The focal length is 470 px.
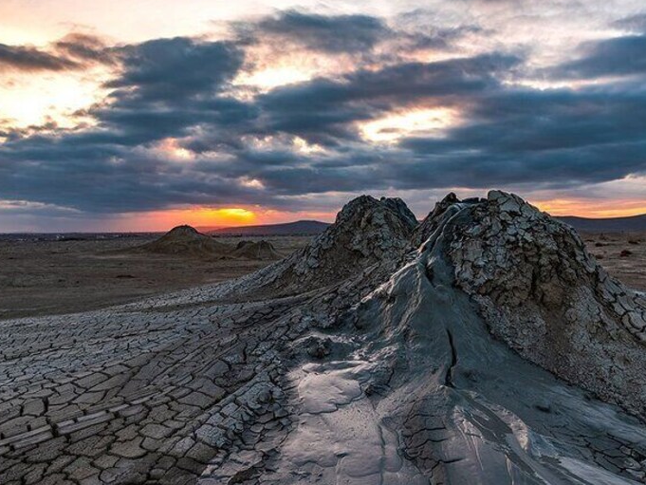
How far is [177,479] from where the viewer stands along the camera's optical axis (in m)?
3.37

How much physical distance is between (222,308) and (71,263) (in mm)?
21414

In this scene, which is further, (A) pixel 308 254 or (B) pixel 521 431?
(A) pixel 308 254

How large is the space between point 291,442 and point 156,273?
58.4ft

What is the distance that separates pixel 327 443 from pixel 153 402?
195 cm

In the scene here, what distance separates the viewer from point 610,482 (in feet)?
9.79

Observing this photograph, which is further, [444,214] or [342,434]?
[444,214]

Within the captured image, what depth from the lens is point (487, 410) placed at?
3.74 meters

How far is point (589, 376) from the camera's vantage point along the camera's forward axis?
4579mm

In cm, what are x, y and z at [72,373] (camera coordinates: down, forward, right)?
(153, 548, -293)

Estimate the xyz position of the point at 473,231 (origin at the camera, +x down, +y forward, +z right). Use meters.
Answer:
(-0.13, 5.64, 1.79)

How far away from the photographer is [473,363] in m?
4.39

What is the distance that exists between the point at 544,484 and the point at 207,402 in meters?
2.92

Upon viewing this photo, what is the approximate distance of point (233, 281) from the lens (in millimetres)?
10878

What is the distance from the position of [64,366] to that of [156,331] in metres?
1.28

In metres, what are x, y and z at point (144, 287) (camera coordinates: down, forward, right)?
(1.48, 15.52, -5.91)

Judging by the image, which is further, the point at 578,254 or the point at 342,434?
the point at 578,254

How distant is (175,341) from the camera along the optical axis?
20.2ft

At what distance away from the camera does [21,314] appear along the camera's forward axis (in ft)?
34.7

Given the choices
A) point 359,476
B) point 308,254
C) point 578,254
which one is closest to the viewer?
point 359,476

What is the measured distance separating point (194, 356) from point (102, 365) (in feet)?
3.73

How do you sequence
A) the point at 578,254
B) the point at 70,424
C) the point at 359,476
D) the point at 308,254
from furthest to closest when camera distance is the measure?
the point at 308,254
the point at 578,254
the point at 70,424
the point at 359,476

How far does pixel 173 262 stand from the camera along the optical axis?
2547cm
